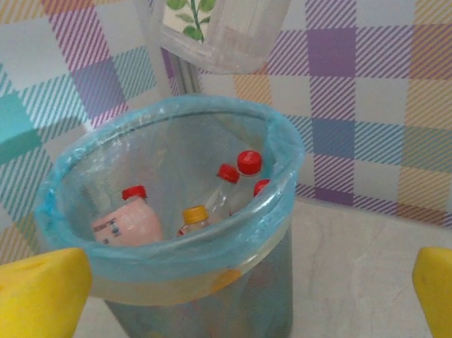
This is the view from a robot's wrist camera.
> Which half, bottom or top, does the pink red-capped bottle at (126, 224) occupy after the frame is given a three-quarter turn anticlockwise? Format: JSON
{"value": "top"}
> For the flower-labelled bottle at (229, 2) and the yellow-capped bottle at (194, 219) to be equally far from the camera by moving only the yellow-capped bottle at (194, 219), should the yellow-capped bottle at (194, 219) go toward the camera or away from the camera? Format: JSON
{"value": "toward the camera"}
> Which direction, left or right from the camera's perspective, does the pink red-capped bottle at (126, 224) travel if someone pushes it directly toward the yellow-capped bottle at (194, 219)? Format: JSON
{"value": "right"}
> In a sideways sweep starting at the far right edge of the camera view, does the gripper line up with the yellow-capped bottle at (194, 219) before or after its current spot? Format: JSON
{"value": "after"}
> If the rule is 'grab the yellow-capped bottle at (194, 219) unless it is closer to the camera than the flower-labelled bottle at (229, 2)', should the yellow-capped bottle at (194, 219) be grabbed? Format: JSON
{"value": "yes"}
